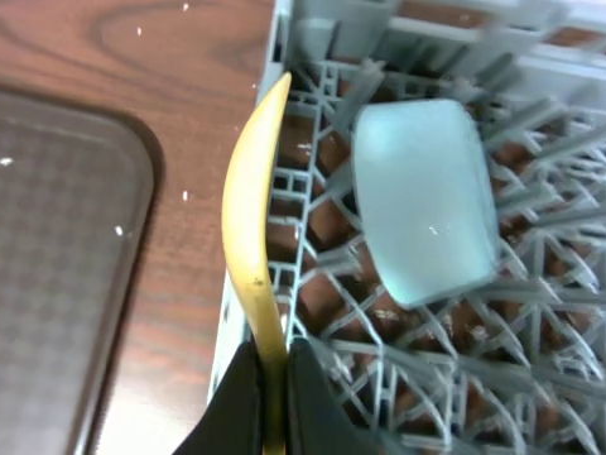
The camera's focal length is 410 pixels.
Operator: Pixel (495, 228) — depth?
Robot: 0.222 m
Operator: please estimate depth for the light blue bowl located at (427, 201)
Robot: 0.195 m
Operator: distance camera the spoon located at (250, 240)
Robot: 0.086 m
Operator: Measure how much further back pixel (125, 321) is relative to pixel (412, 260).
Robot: 0.075 m
